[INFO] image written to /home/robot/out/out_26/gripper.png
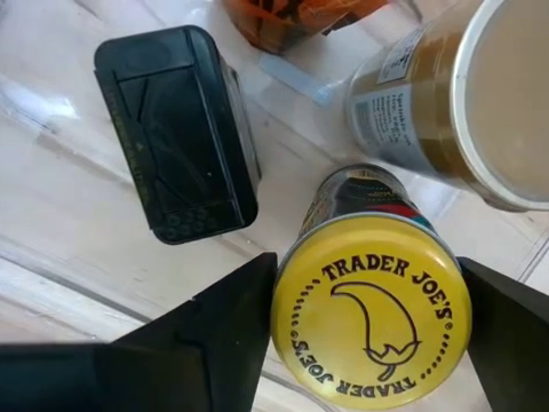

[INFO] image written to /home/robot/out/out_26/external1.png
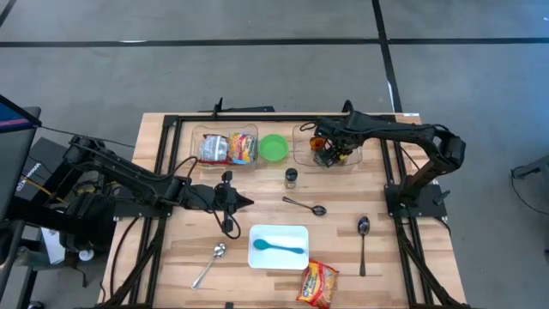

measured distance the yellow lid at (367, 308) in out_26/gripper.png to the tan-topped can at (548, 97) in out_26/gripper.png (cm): 6.5
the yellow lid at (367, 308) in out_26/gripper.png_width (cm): 4.7
